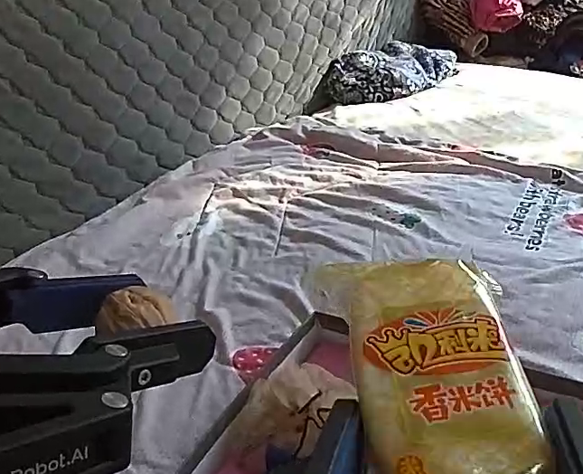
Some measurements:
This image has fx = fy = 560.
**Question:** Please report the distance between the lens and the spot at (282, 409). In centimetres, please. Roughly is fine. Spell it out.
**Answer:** Forty centimetres.

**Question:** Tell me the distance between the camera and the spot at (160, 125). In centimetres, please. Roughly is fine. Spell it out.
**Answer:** Ninety-five centimetres.

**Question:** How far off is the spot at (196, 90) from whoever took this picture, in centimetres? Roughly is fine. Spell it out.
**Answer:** One hundred one centimetres.

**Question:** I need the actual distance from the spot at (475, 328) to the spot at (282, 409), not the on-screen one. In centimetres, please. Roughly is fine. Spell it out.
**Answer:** Thirty-one centimetres.

